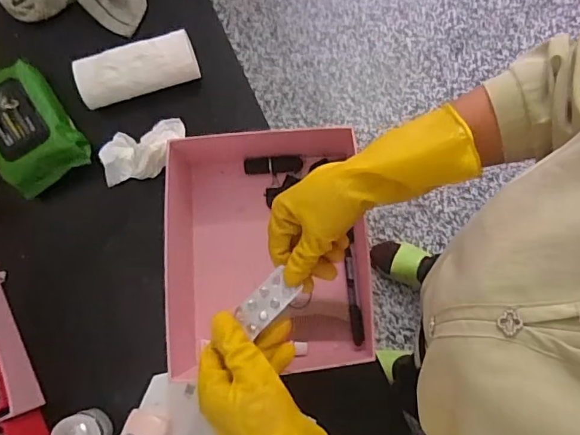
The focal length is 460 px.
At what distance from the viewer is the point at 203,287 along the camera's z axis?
1.835 ft

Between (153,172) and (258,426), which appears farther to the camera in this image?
(153,172)

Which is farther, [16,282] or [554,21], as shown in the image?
[554,21]

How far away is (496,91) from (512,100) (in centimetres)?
1.7

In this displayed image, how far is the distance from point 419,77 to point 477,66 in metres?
0.188

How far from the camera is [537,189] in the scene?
253 millimetres

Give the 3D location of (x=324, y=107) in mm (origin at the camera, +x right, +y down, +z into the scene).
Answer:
(106, -335, 1390)

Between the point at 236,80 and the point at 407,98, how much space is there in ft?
2.762

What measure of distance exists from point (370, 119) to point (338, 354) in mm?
959

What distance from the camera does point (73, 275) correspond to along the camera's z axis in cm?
61.5

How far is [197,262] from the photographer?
0.566 meters

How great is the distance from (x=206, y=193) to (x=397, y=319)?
83.7 centimetres

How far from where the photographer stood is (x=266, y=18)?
4.776 ft

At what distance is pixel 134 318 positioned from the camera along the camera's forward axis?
0.602 metres

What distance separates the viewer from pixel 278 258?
430 mm

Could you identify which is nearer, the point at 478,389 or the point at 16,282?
the point at 478,389

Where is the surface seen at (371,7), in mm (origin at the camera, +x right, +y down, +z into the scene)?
(257, -665, 1418)

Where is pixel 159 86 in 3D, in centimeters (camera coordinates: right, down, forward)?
(-17.0, -17.3, 62.2)

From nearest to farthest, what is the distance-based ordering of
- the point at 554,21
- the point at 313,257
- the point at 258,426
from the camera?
the point at 258,426 < the point at 313,257 < the point at 554,21

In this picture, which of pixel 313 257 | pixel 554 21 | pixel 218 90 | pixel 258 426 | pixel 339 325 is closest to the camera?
pixel 258 426

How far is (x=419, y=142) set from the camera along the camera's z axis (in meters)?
0.379

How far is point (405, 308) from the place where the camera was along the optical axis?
1264mm

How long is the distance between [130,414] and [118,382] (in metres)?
0.043
